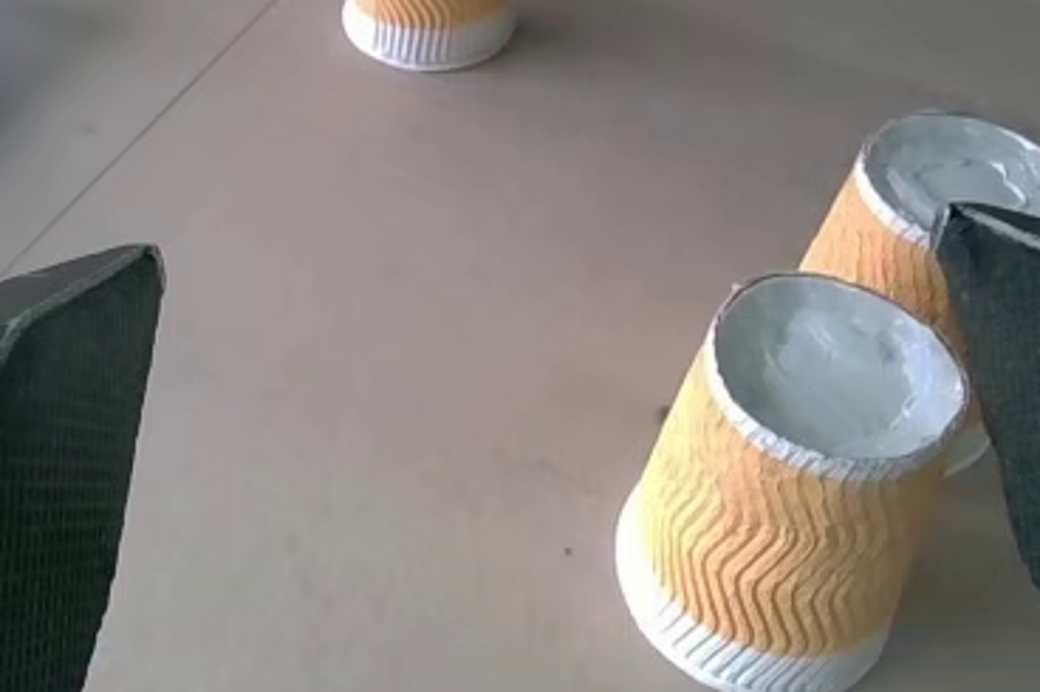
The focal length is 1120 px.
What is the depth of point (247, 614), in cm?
27.6
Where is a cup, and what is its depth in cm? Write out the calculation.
Pixel: (772, 526)
Edge pixels: (660, 441), (920, 536)
Size in pixels = √((920 - 660)² + (536 - 441)²) = 277 px
Physical size ≈ 5.7 cm
Depth = focal length · physical size / size in pixels = 1120 · 5.7 / 277 = 23.0 cm
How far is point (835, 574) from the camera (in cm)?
23.1
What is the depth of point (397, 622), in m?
0.275
